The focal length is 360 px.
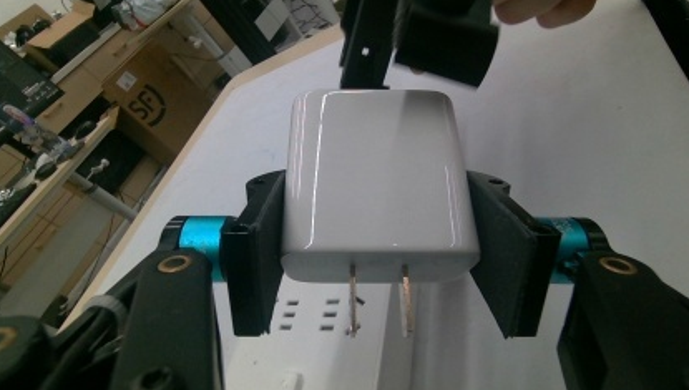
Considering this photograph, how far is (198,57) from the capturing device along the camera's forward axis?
2.57 metres

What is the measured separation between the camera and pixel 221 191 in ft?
1.24

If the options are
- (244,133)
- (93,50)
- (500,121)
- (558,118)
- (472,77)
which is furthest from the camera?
(93,50)

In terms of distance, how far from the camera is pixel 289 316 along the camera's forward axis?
0.614 ft

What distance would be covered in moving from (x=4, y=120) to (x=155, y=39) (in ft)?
4.34

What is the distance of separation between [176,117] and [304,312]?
254.8cm

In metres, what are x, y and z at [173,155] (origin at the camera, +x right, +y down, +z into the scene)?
(-1.147, -0.267, 2.404)

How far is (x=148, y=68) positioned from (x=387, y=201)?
8.661ft

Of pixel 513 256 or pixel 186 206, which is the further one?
pixel 186 206

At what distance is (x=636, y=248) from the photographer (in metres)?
0.15

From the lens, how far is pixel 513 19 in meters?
0.17

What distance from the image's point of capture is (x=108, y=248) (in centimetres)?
210.7

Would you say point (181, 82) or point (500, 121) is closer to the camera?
point (500, 121)

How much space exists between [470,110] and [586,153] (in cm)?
8.8

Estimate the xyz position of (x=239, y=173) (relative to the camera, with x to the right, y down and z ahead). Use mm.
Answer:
(-111, -23, 383)

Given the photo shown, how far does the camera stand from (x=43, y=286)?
144.0 cm

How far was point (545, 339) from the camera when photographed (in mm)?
146

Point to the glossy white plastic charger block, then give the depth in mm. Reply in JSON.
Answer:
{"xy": [377, 178], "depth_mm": 93}
